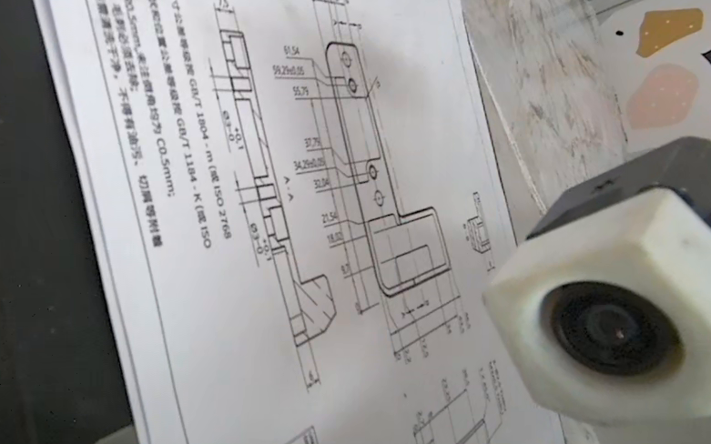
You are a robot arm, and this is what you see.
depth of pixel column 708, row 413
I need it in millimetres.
123

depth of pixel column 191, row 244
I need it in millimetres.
121

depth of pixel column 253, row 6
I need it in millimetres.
161

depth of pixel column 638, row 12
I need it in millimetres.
741

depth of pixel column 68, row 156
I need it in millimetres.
98

